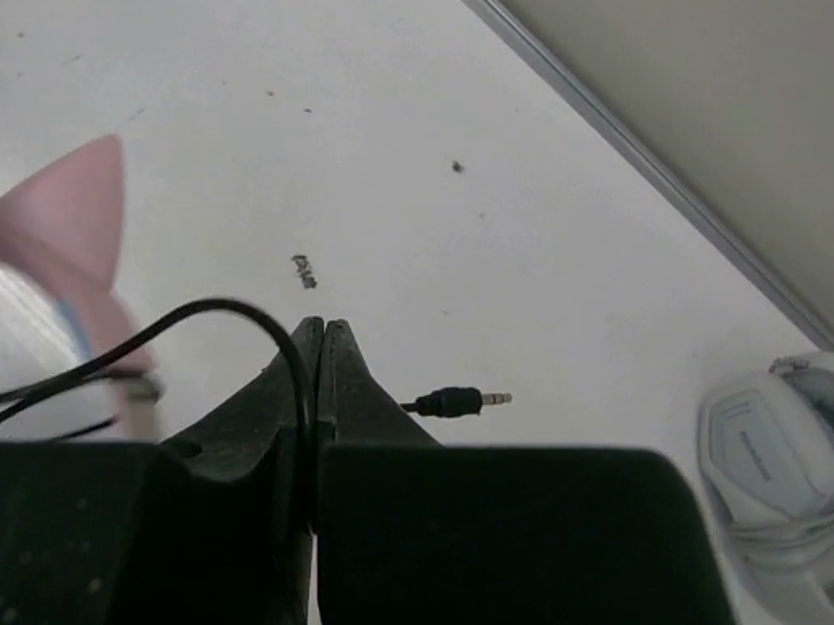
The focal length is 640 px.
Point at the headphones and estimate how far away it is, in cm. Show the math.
Position in the image: (776, 429)
Edges: (775, 361), (775, 612)
Size in pixels = 612 − 361 = 251 px
Real size ≈ 19.1 cm
Distance from the camera = focal length × real size / size in pixels = 640 × 19.1 / 251 = 48.7 cm
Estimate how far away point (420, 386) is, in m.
0.475
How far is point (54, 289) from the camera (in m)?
0.182
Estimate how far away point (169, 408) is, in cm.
42.2
